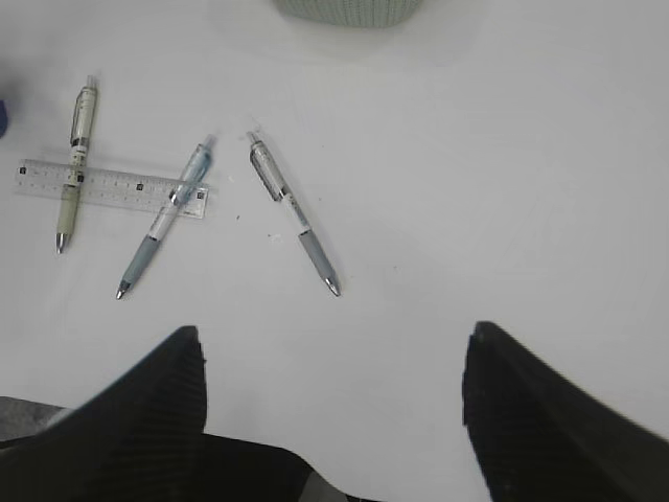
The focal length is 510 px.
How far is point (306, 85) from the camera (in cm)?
42.1
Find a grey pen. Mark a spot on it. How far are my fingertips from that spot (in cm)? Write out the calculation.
Where the fingertips would meet: pixel (331, 339), depth ≈ 12.1 cm
Grey pen: pixel (263, 162), depth ≈ 40.8 cm
Forward = object depth - fingertip depth = 40.8 - 12.1 = 28.7 cm
Right of the fingertips ≈ -5.6 cm
Down from the fingertips ≈ -8.0 cm
Straight-line distance = √(forward² + right² + down²) = √(28.7² + (-5.6)² + (-8.0)²) = 30.3 cm
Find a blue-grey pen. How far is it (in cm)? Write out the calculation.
Location: (199, 164)
Edge pixels: (120, 299), (214, 138)
Size in pixels = √((214 - 120)² + (299 - 138)²) = 186 px
True size ≈ 15.0 cm
Distance = focal length · true size / size in pixels = 510 · 15.0 / 186 = 41.1 cm
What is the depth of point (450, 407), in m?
0.383
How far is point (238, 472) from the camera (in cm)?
39.7
